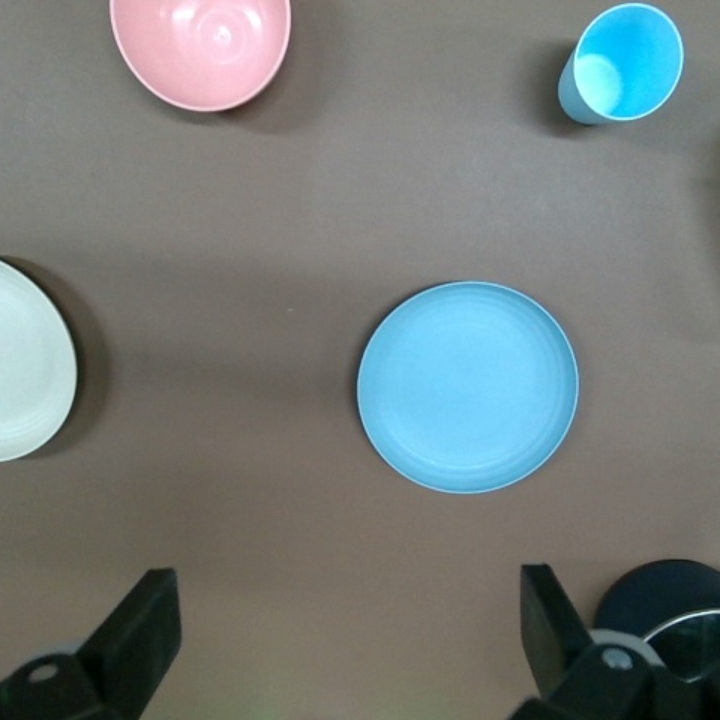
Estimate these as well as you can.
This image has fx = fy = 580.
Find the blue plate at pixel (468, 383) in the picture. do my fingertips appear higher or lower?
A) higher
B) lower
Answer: B
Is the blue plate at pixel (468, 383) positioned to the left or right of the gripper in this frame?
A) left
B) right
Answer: B
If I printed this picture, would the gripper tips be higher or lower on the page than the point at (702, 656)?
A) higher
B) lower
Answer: A
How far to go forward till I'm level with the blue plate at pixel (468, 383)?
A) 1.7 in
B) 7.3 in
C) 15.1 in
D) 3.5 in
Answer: C
